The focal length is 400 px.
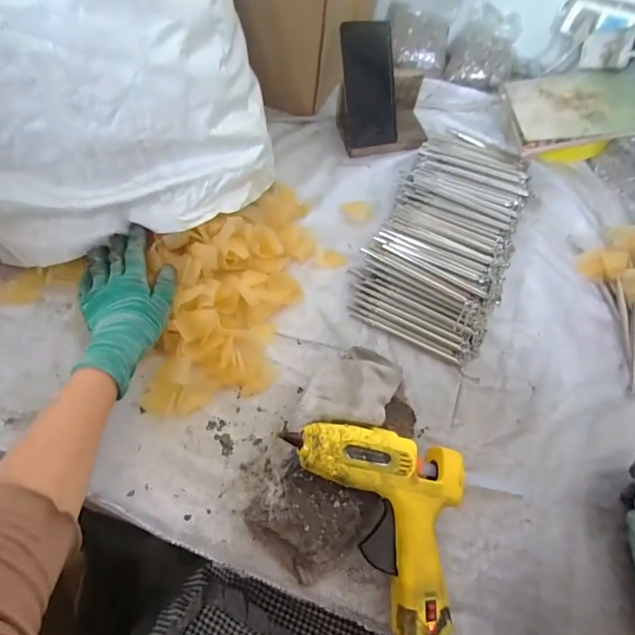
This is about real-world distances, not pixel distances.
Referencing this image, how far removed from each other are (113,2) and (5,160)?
0.590ft

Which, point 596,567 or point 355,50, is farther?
point 355,50

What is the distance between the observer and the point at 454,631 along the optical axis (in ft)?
1.146

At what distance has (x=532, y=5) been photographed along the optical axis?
66.5 centimetres

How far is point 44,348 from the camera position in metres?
0.445

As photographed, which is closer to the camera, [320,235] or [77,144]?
[77,144]

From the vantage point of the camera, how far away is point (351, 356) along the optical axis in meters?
0.416

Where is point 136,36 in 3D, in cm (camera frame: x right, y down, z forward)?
(-15.2, -23.5, 33.2)

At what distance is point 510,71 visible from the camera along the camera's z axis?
2.367ft

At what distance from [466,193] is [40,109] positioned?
48.7 centimetres

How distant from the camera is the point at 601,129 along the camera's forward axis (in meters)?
0.569

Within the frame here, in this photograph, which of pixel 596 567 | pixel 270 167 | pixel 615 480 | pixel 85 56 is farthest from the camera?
pixel 270 167

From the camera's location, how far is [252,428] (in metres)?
0.417

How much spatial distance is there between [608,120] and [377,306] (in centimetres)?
44.7

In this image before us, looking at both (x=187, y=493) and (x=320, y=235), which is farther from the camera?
(x=320, y=235)

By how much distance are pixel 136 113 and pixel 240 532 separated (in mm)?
405

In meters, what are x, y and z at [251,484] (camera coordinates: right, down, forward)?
(-0.065, 0.165, 0.391)

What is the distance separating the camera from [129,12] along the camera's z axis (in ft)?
1.048

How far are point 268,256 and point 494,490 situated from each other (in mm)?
364

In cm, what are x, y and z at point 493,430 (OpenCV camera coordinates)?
(19.2, 12.2, 43.1)

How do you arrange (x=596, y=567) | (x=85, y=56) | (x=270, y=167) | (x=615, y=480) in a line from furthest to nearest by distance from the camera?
(x=270, y=167) > (x=615, y=480) > (x=596, y=567) > (x=85, y=56)

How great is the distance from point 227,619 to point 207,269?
14.69 inches

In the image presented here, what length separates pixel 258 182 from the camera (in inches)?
20.78
